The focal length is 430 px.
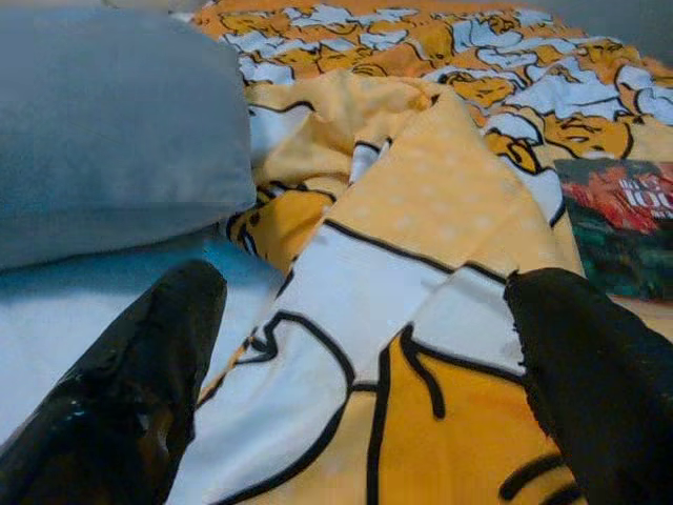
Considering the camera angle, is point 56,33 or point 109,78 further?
point 56,33

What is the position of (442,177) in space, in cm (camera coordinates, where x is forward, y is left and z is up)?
(28.2, -7.0, 4.7)

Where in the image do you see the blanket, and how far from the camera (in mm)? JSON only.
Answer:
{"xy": [409, 316], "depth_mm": 208}

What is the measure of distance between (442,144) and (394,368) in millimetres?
183

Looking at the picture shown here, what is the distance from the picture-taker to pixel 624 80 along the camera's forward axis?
596mm

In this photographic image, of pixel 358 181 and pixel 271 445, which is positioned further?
pixel 358 181

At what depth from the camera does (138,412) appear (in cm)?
6.1

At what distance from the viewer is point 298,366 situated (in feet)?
0.68

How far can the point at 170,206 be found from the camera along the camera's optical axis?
256mm

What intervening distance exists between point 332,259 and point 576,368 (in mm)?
176

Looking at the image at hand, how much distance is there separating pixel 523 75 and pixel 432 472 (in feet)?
2.12

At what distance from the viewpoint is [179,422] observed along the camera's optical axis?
2.82 inches

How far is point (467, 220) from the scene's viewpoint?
24.8 cm

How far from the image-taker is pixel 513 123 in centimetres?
43.6

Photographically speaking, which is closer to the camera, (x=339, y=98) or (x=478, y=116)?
(x=339, y=98)

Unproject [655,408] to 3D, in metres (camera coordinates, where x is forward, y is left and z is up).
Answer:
(0.060, -0.045, -0.022)

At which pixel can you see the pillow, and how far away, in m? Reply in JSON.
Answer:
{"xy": [105, 125], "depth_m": 0.235}

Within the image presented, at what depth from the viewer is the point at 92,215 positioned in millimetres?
252

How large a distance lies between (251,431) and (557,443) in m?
0.14
